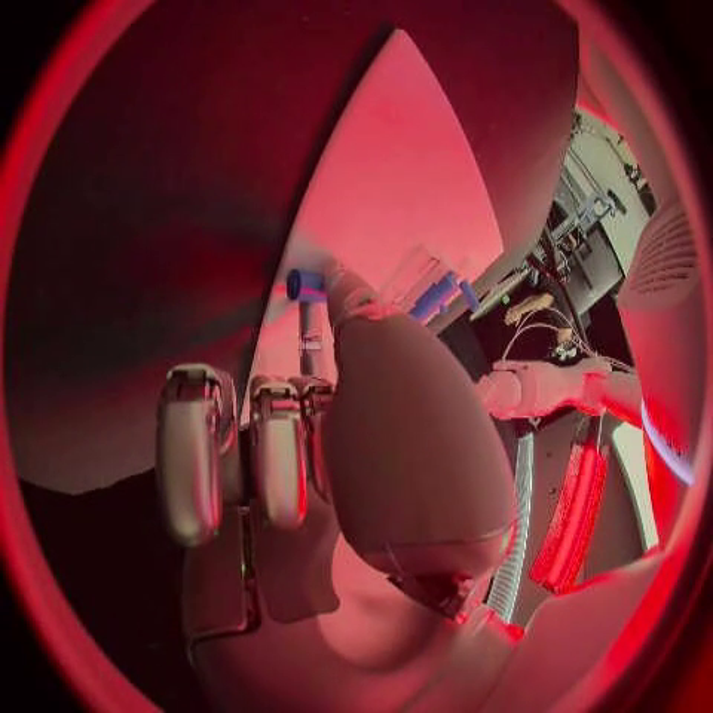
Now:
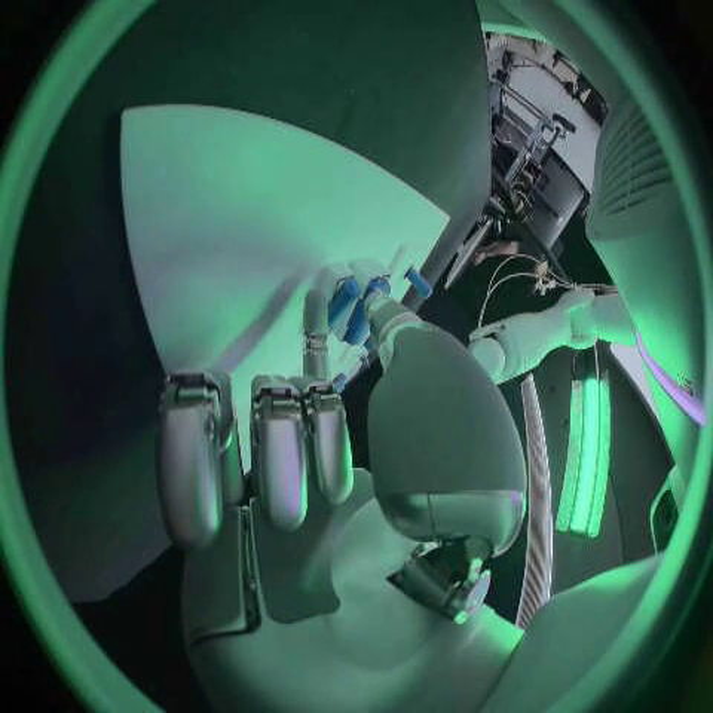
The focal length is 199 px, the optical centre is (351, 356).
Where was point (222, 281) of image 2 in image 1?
[371, 202]
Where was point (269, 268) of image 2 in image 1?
[399, 216]
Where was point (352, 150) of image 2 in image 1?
[478, 163]
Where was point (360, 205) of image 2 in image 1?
[463, 205]
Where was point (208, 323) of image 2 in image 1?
[342, 231]
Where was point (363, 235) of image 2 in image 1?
[454, 230]
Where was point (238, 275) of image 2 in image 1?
[382, 206]
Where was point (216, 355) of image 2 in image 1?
[326, 267]
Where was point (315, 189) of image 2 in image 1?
[450, 176]
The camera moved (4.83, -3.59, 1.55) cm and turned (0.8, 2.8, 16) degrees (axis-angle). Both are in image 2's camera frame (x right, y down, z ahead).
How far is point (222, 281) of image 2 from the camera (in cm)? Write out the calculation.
In image 1: (371, 202)
Lens distortion: too large to triangulate
Depth ≈ 7.9 cm
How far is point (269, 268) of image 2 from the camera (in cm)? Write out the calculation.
In image 1: (399, 216)
Lens distortion: too large to triangulate
Depth ≈ 9.8 cm
